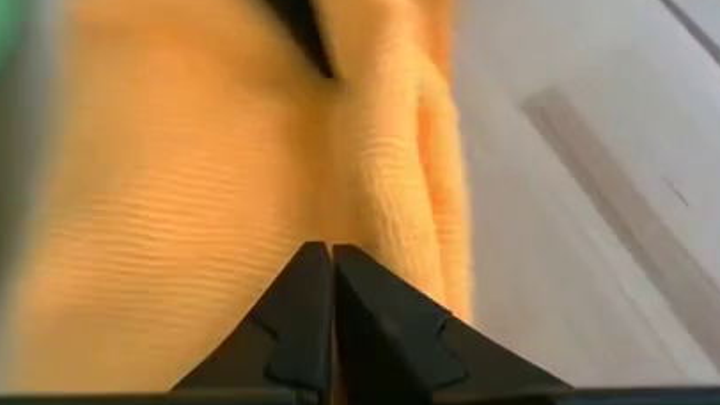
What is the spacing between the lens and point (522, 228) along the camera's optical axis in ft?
0.50

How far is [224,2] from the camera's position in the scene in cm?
13.3

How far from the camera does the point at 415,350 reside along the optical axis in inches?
2.69

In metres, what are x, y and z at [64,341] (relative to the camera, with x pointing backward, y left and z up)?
(-0.113, 0.061, -0.029)

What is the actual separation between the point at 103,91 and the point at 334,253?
0.07 m

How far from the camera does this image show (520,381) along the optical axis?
63mm

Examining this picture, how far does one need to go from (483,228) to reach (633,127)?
0.153 ft

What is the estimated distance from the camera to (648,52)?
159 mm

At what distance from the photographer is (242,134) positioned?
0.419ft

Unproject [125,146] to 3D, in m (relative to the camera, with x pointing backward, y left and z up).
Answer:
(-0.121, 0.052, 0.012)

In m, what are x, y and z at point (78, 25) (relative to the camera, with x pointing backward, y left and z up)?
(-0.133, 0.069, 0.044)

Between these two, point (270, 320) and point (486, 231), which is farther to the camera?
point (486, 231)

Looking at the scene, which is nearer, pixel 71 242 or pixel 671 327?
pixel 71 242

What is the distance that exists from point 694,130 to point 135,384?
0.477 ft

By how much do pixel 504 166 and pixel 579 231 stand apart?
2.4 centimetres

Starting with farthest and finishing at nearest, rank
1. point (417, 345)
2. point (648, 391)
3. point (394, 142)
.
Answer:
point (394, 142) > point (417, 345) > point (648, 391)

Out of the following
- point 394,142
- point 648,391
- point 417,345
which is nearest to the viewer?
point 648,391

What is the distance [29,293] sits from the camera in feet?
0.38

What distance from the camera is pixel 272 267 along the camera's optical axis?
0.12 meters

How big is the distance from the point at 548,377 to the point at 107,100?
0.350 feet

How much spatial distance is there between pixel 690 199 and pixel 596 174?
0.072ft

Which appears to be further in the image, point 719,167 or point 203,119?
point 719,167

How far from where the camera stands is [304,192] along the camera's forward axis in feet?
0.41
